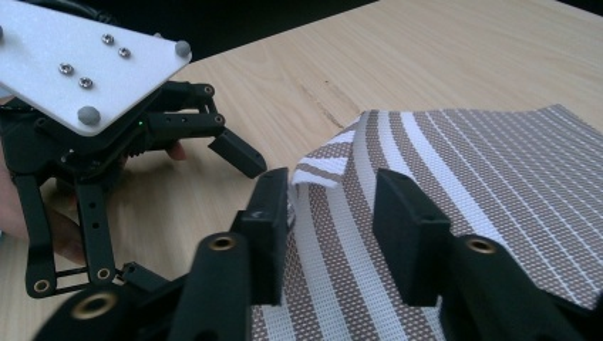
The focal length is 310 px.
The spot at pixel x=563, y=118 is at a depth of 25.0cm.
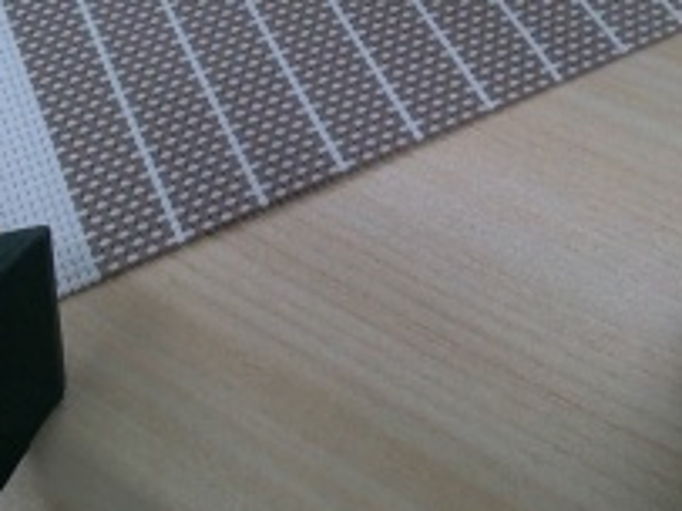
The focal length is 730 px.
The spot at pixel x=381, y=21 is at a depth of 12.1cm.
